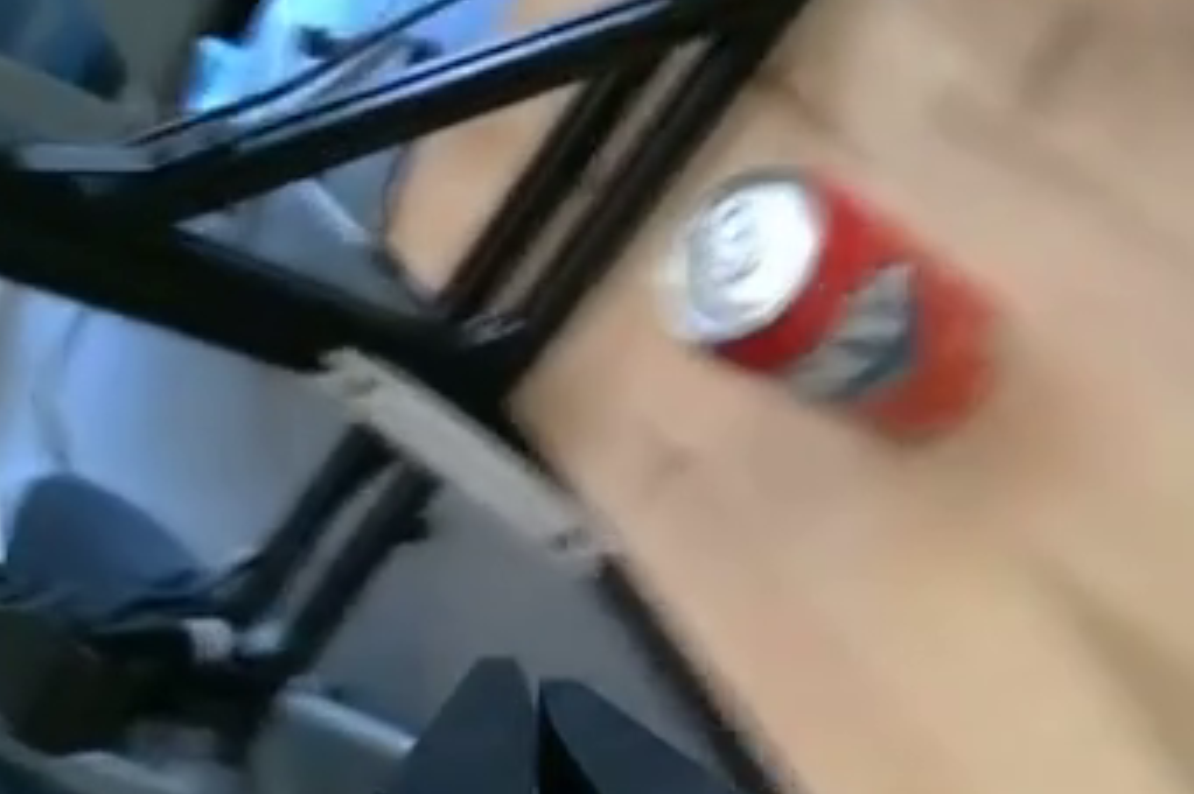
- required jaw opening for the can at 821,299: 5.9 centimeters
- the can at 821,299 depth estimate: 32.9 centimeters
